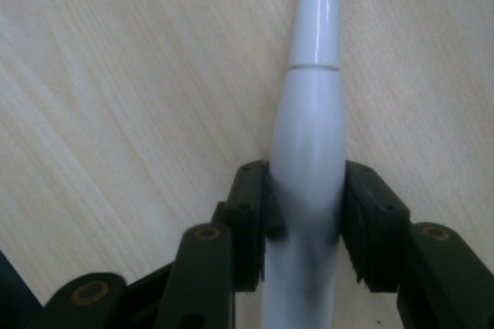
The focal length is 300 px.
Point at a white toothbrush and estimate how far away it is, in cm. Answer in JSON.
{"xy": [308, 124], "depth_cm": 7.9}
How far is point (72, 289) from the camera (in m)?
0.056
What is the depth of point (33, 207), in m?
0.118
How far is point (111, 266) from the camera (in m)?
0.122
